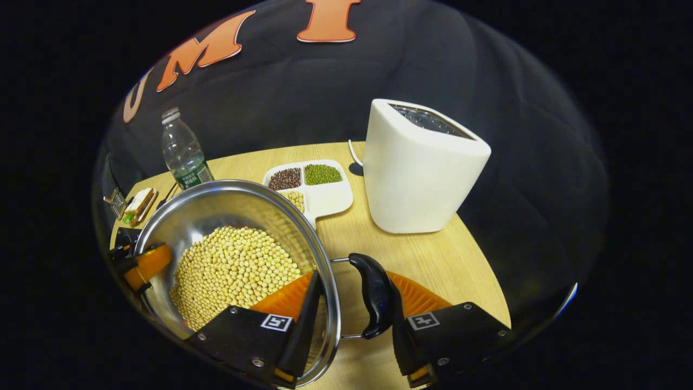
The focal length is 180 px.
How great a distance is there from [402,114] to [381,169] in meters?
0.125

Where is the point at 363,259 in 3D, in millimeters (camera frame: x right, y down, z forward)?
(13, 54, 130)

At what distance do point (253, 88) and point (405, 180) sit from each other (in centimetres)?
42.6

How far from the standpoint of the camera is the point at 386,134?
0.543 ft

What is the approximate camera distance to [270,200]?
161 mm

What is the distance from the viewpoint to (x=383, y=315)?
0.087 metres

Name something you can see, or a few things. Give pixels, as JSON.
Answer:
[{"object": "bottle", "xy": [184, 154]}, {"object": "sandwich", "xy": [139, 203]}]

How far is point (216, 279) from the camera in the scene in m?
0.140

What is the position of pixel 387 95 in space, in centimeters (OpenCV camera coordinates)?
(10.4, -30.8, 36.8)

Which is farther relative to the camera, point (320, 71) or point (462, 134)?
point (320, 71)

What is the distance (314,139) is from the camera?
44.6 centimetres

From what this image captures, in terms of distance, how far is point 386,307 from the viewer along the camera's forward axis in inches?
3.59

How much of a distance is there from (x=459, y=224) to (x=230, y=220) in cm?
34.2

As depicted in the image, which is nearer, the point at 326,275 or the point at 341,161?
the point at 326,275

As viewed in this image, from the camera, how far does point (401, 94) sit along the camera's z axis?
1.209ft

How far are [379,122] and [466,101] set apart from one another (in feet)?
1.534

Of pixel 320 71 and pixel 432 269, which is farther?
pixel 320 71

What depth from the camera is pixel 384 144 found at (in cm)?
17.8
